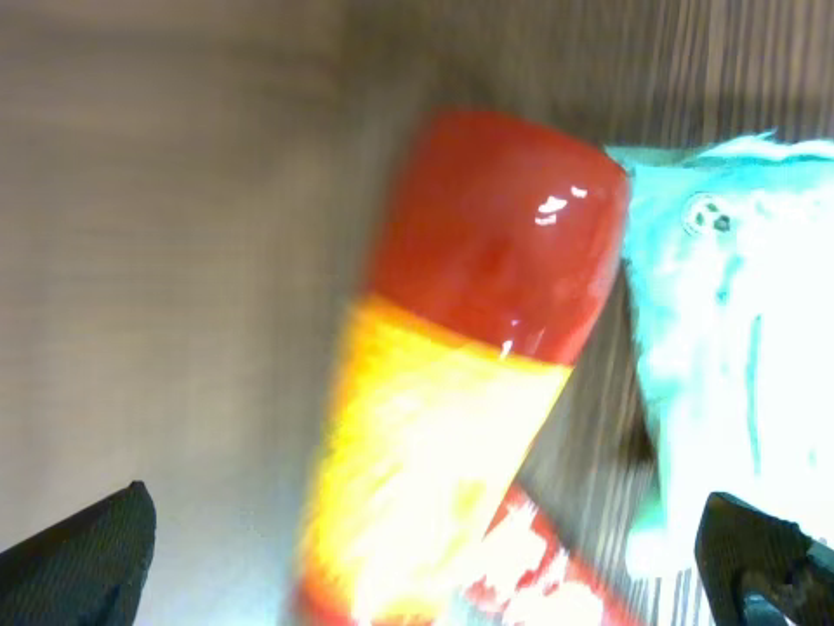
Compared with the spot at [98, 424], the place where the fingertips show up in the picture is lower.
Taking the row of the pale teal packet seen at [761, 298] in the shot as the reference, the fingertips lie below it.
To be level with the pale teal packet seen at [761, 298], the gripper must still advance 7.1 centimeters.
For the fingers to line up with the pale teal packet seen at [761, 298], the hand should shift 9.3 centimeters to the right.
